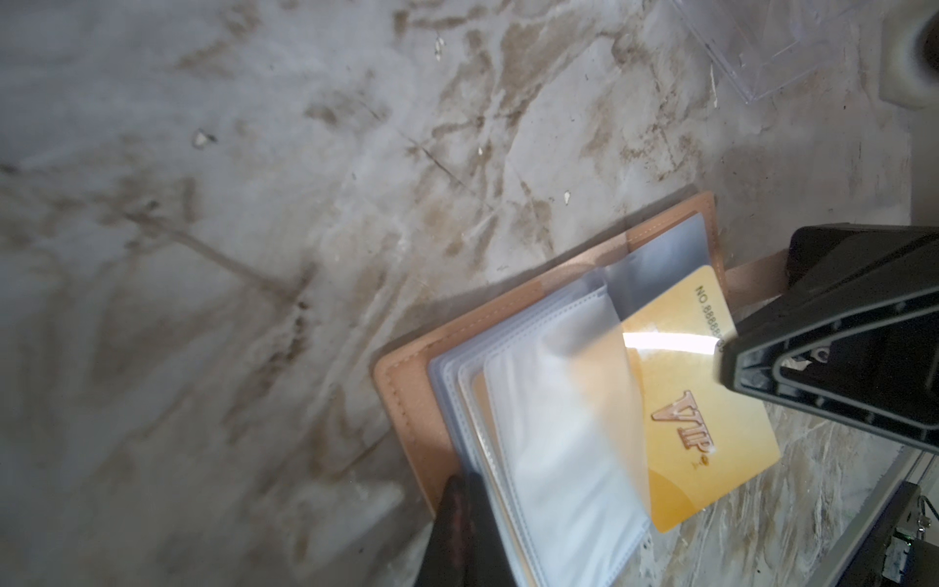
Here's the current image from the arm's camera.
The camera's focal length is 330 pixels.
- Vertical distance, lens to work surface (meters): 0.09
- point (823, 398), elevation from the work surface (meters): 0.05
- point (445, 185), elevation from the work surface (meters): 0.00
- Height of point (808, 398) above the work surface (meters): 0.04
